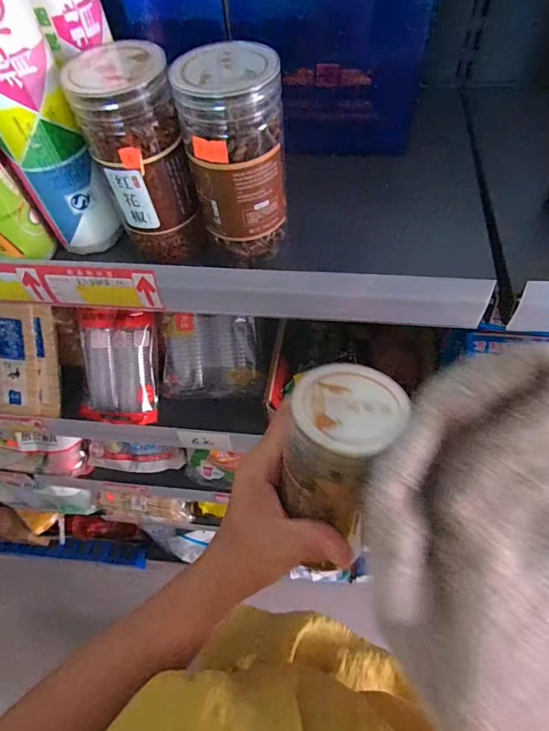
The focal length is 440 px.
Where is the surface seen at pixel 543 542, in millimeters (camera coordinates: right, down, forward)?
(84, 55, 136)

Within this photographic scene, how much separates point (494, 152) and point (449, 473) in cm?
33.8

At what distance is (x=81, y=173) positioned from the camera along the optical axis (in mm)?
283

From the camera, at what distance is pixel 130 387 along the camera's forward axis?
0.560m

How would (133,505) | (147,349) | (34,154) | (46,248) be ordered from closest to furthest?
(34,154) → (46,248) → (147,349) → (133,505)

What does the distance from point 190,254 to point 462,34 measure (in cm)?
32.9

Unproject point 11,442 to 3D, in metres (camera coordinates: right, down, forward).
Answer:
(-0.471, 0.138, 0.778)

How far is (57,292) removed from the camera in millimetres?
327

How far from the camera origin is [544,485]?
0.133 metres

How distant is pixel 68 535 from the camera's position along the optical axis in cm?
144.8

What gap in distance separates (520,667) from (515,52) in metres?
0.489

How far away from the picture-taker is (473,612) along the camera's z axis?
0.123 meters

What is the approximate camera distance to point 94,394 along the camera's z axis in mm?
566

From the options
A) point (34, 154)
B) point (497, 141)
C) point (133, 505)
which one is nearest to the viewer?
point (34, 154)

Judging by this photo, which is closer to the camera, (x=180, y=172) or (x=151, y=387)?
(x=180, y=172)

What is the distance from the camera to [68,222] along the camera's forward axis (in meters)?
0.309

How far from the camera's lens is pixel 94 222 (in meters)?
0.312

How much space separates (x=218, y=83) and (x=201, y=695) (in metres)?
0.315

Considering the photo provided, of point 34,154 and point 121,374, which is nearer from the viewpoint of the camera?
point 34,154

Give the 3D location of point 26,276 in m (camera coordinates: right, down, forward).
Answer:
(-0.183, -0.066, 0.320)

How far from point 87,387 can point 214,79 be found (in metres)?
0.442

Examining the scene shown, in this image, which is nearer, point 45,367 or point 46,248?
point 46,248

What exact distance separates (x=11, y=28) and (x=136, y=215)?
0.345ft
